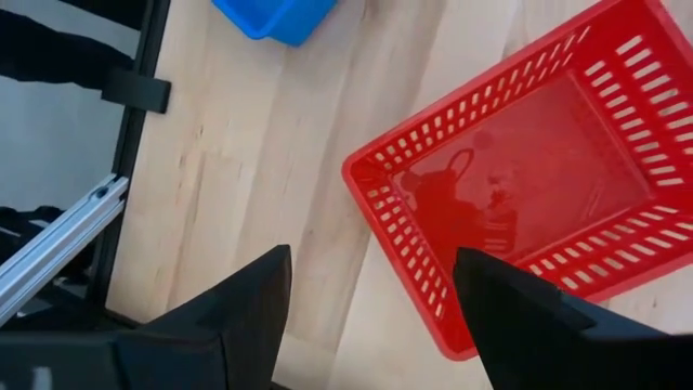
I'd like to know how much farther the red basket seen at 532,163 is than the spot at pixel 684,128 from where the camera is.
5.1 centimetres.
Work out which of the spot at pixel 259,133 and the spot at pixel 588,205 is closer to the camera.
The spot at pixel 588,205.
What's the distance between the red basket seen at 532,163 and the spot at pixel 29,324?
34.4 centimetres.
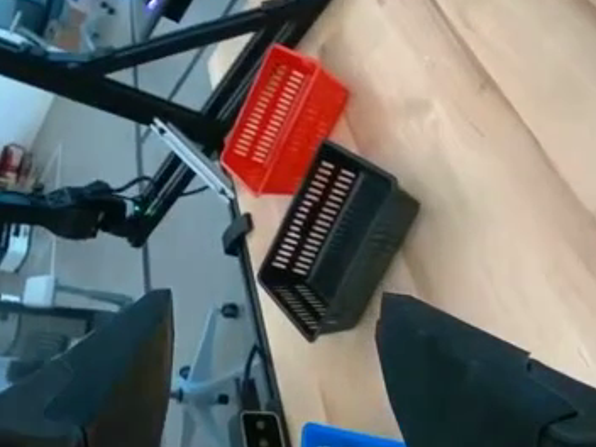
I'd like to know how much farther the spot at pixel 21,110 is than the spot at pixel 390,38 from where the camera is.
443.0 centimetres.
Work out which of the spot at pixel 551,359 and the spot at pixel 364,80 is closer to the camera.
The spot at pixel 551,359.
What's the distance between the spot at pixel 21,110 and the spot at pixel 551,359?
554.9 centimetres.
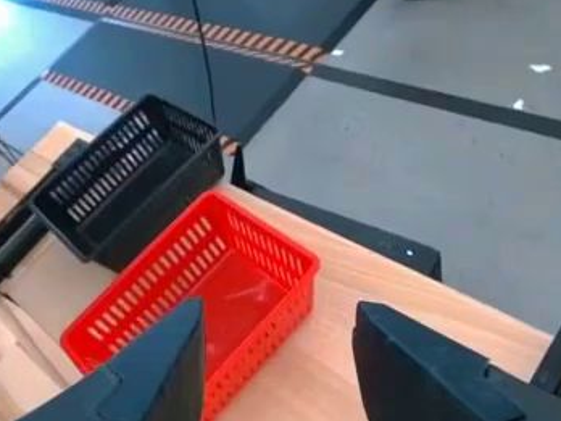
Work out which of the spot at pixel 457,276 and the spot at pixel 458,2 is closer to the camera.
The spot at pixel 457,276.
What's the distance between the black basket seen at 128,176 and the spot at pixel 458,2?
182.9 centimetres.
